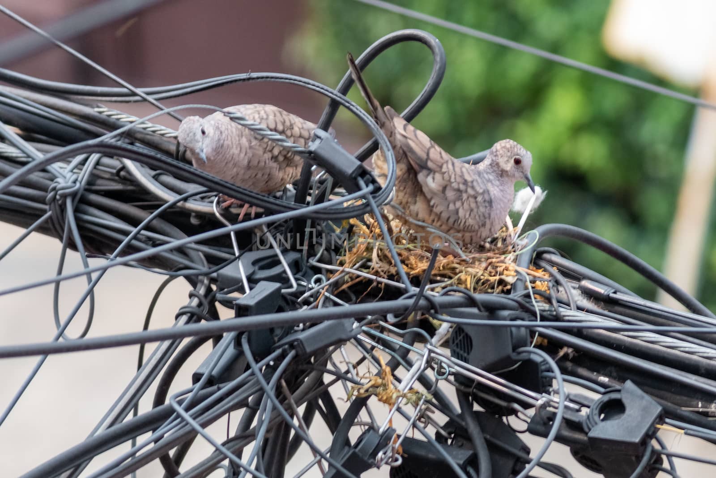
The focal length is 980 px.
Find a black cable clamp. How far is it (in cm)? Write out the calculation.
Position in the image: (256, 337)
Opposite edges: (210, 385), (279, 284)
Size in the image = sqrt((279 - 210)^2 + (385 - 284)^2) = 122 px
Actual size: about 9.5 cm
Distance = focal length * actual size / size in the image = 980 * 9.5 / 122 = 76.3 cm
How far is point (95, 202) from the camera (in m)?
0.93
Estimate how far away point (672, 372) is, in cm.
74.6
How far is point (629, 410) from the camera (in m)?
0.71
